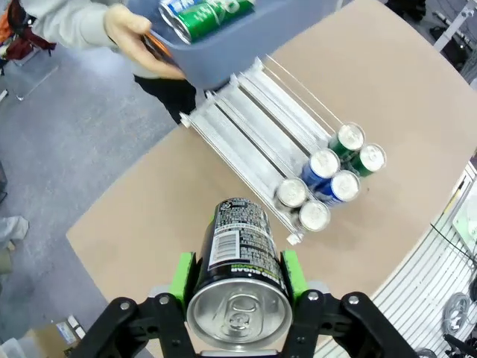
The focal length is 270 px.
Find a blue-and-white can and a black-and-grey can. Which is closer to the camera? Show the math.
Blue-and-white can: at (322, 165), depth ≈ 43.7 cm
Black-and-grey can: at (239, 309), depth ≈ 11.1 cm
Depths: 11.1 < 43.7
Closer: black-and-grey can
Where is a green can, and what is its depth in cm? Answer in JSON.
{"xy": [370, 160], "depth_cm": 43.3}
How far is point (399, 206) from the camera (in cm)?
55.1
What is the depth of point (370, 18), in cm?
66.2
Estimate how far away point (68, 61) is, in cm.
175.6
